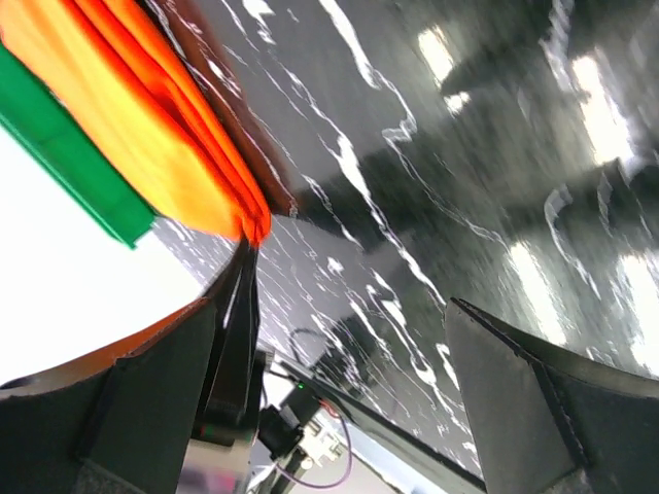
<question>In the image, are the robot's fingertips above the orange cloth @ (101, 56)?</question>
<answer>No.</answer>
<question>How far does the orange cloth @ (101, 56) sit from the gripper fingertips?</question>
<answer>Roughly 0.170 meters.</answer>
